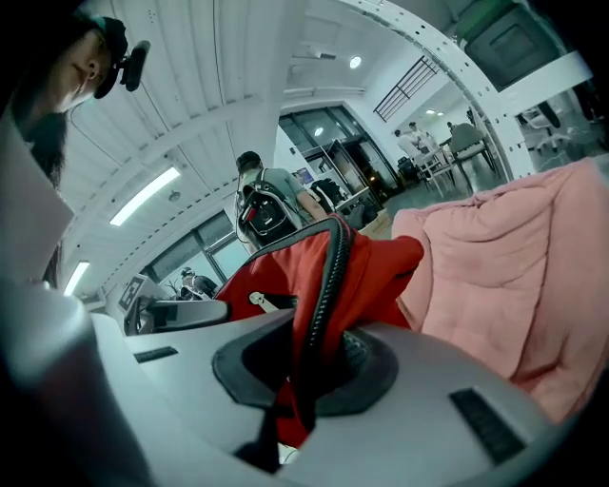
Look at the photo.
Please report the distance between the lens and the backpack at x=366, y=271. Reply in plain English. Maybe 0.09 metres.
